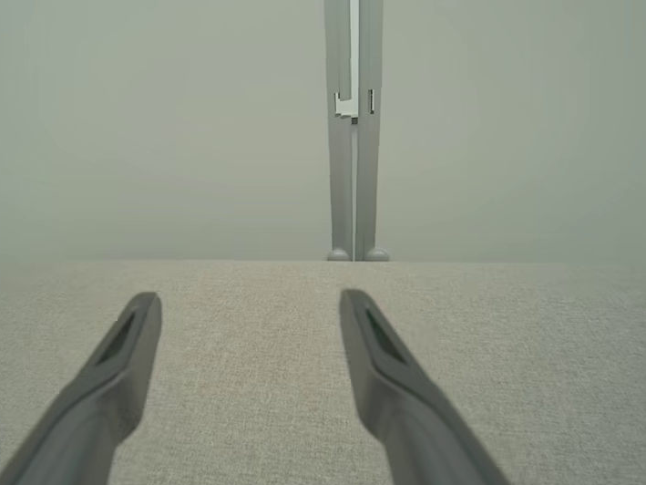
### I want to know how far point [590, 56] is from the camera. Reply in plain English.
The estimated depth of point [590, 56] from the camera is 659 millimetres.

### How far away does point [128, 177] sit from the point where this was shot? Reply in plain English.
From the viewpoint of this photo, point [128, 177] is 780 millimetres away.

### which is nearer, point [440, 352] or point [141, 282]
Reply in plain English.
In the depth comparison of point [440, 352] and point [141, 282], the closer one is point [440, 352].

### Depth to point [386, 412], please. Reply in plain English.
Along the camera's viewing axis, point [386, 412] is 82 millimetres out.

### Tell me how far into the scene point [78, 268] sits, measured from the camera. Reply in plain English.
The camera is separated from point [78, 268] by 508 millimetres.

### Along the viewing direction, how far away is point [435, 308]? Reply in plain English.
By my estimate, point [435, 308] is 409 millimetres from the camera.

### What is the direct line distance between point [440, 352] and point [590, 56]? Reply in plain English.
Point [440, 352] and point [590, 56] sit about 514 millimetres from each other.

